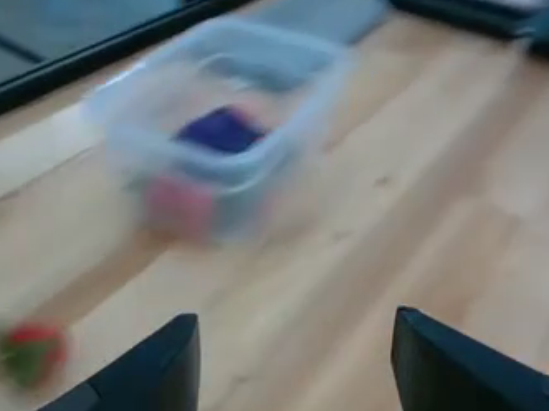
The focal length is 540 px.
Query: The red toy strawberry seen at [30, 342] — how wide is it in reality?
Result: approx. 3.2 cm
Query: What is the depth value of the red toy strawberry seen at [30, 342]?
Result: approx. 27.2 cm
